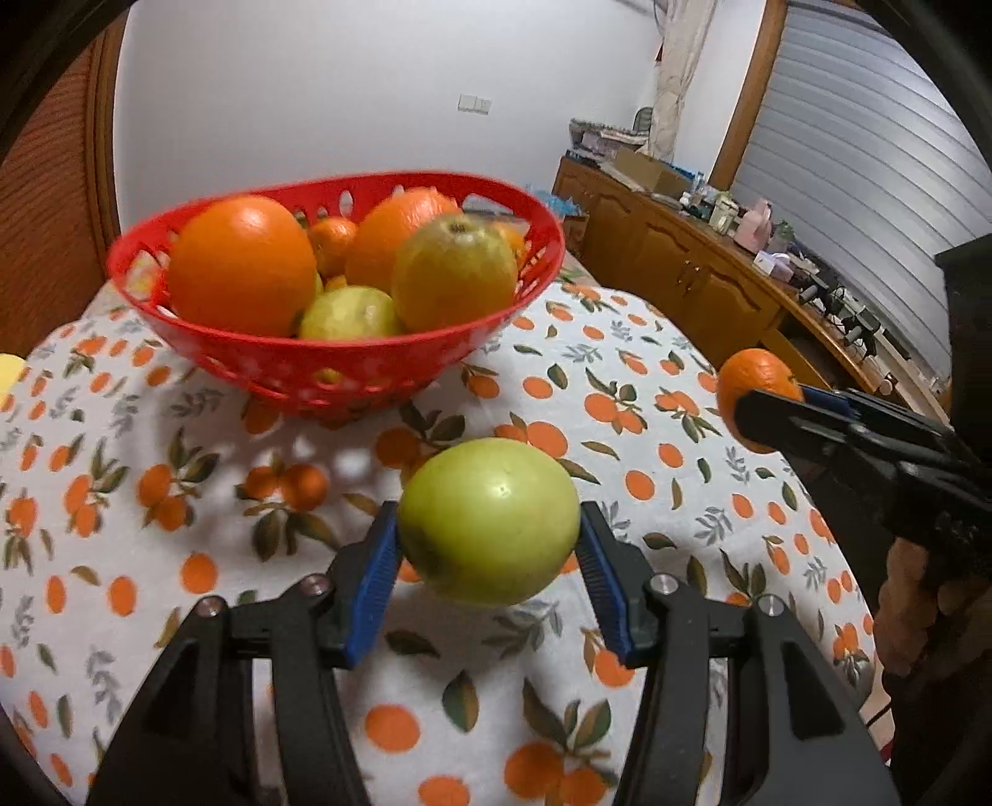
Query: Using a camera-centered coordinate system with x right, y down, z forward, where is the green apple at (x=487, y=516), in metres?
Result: [-0.001, 0.025, 0.088]
